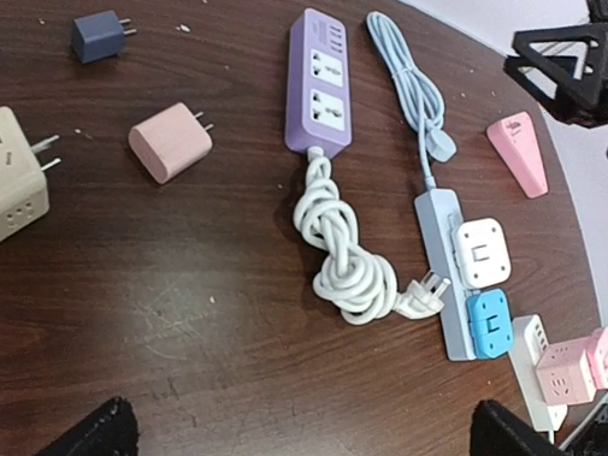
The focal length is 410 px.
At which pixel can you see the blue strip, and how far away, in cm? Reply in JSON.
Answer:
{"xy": [432, 217], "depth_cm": 38.6}

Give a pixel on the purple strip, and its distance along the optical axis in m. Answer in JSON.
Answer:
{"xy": [318, 84], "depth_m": 0.344}

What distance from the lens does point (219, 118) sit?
315 millimetres

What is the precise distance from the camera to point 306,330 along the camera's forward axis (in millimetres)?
302

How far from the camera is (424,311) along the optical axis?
1.062 feet

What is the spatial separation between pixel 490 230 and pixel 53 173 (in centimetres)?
38.2

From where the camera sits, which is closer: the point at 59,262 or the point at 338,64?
the point at 59,262

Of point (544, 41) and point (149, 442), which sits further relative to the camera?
point (544, 41)

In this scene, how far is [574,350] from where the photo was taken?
0.38 metres

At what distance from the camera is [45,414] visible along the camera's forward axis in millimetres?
190

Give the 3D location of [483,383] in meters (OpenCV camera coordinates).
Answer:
(0.196, 0.170, 0.393)

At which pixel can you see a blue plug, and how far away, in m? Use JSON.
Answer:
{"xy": [488, 321], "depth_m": 0.359}

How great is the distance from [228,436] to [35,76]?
0.958 feet

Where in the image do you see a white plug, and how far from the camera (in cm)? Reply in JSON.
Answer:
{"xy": [483, 252], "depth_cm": 36.7}

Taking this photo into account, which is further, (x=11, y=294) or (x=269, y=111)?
(x=269, y=111)

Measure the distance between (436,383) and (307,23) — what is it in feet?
1.22

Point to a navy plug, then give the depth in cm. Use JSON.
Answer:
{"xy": [96, 37], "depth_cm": 24.6}

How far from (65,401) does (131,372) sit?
47 millimetres

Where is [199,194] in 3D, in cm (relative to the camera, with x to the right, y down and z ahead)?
(-7.6, -2.4, 28.8)

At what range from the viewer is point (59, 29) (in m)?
0.26

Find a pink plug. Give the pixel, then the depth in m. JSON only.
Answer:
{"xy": [169, 142], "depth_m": 0.257}

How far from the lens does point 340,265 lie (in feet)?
0.95

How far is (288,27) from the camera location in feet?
1.29
